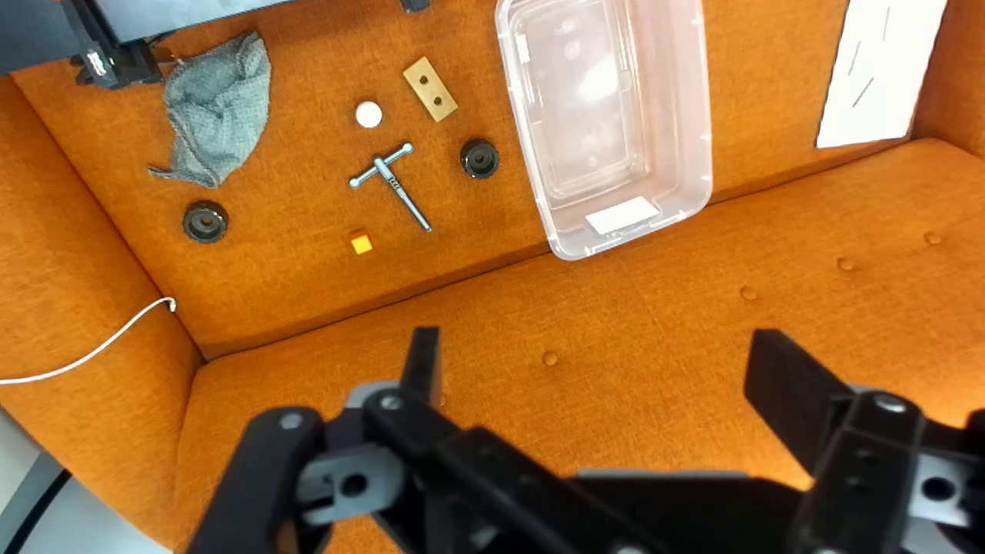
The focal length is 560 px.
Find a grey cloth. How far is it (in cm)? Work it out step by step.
Position in the image: (218, 108)
Edges: (201, 185), (227, 42)
Size in the image = √((227 − 201)² + (185 − 42)²) = 145 px
True size ≈ 20.1 cm
Depth = focal length × true size ÷ size in the image = 560 × 20.1 ÷ 145 = 77.6 cm
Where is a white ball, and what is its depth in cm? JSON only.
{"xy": [368, 115], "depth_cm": 80.3}
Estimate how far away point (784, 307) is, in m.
0.73
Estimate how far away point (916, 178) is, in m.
0.88
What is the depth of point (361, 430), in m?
0.11
